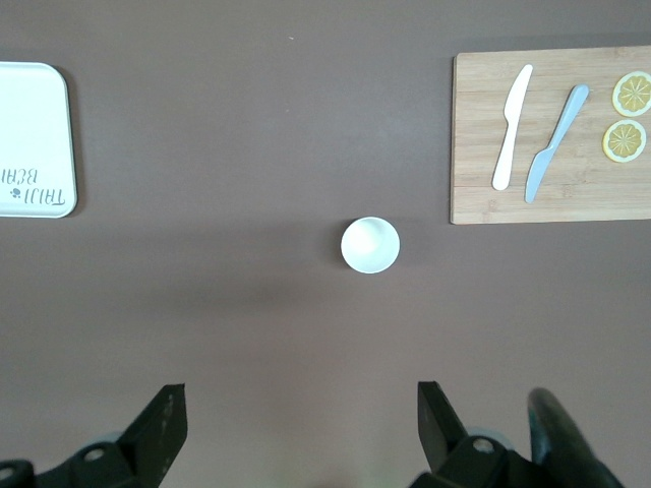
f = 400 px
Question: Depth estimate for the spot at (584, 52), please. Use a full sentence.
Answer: The photo places the spot at (584, 52) at a depth of 54.0 centimetres.

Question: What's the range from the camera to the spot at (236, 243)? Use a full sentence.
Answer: The spot at (236, 243) appears at a camera distance of 60.4 centimetres.

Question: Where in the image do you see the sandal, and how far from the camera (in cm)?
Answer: I can't spot any sandal.

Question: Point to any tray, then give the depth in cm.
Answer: (37, 141), 57.7 centimetres

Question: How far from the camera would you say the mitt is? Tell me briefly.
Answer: No mitt in view, so I can't say.

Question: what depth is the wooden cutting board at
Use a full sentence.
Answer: The camera is separated from the wooden cutting board by 56.7 centimetres.

